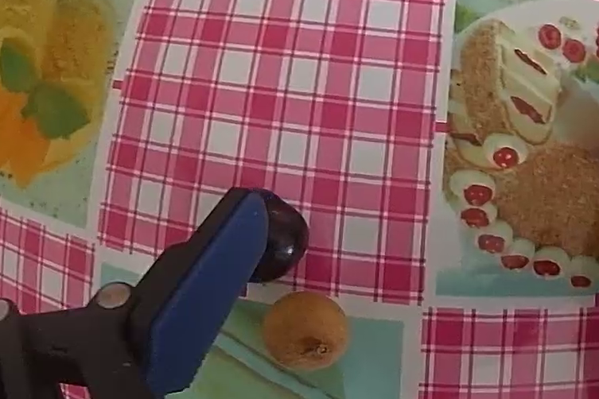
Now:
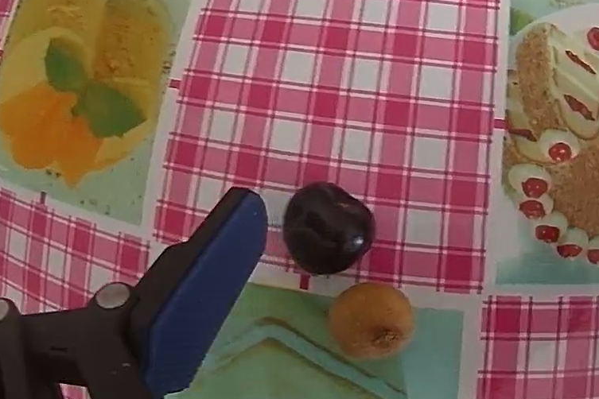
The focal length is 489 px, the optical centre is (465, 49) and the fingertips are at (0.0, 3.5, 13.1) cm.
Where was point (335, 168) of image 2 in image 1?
[271, 172]
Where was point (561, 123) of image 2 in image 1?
[507, 127]
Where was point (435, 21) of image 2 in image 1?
[376, 18]
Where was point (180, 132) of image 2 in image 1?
[121, 133]
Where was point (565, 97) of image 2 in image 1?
[513, 99]
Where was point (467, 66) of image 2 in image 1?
[408, 66]
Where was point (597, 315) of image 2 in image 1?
[544, 328]
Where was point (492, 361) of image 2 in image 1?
[433, 374]
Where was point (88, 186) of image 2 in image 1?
[37, 188]
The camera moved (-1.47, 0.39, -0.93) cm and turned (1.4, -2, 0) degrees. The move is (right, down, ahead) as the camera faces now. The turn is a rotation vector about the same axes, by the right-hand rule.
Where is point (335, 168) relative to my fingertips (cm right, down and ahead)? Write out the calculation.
Match in image 1: (271, 172)
Lens distortion: too large to triangulate
Estimated depth ≈ 16.2 cm
Right of the camera ≈ -4.5 cm
Down from the camera ≈ 4.1 cm
From the fingertips = (right, down, depth) − fingertips = (-4.5, 4.1, 16.2) − (0.0, 3.5, 13.1) = (-4.5, 0.6, 3.1) cm
Between the fingers? no
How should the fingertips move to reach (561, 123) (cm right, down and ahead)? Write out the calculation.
Match in image 1: (507, 127)
Lens distortion: small
Corrected for the turn = (507, 127) rotated by (-1.4, 2, 0) degrees = (524, 140)
Parallax in x = 524 − 561 = -37 px
Pixels from centre = 524 − 465 = 59 px
Depth = (focal length × move right − pixels from centre × move ahead) / parallax = (489 × (-1.47) − 59 × (-0.93)) / (-37) = (-718.83 − (-54.87)) / (-37) = -663.96 / (-37) = 17.9 cm
Right of the camera = (x − centre x) × depth / focal length = (561 − 465) × 17.9 / 489 = 3.5 cm
Down from the camera = (y − centre y) × depth / focal length = (123 − 49) × 17.9 / 489 = 2.7 cm
From the fingertips = (right, down, depth) − fingertips = (3.5, 2.7, 17.9) − (0.0, 3.5, 13.1) = (3.5, -0.8, 4.8) cm
Between the fingers? no
